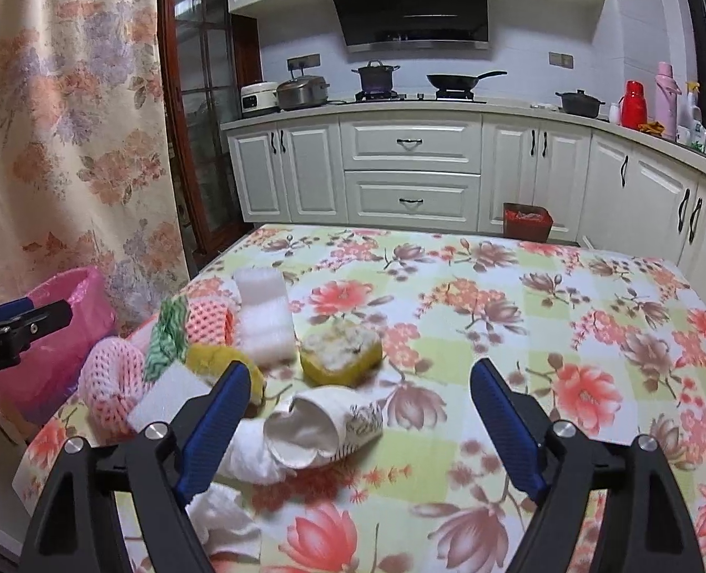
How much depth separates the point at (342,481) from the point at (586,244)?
44.3 inches.
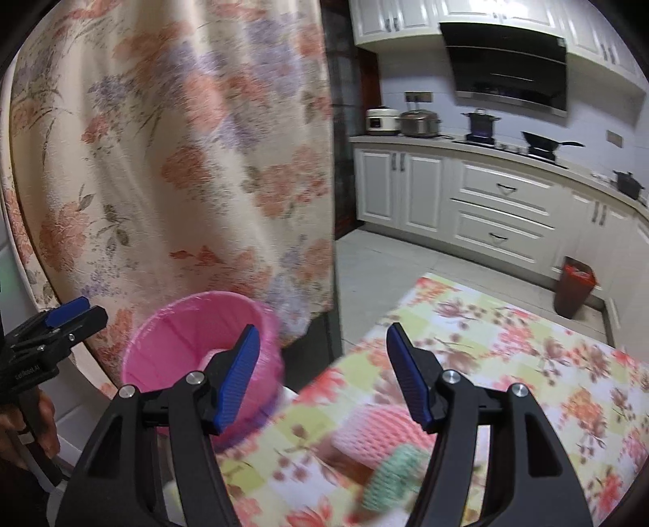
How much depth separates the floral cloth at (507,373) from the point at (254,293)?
7.9 inches.
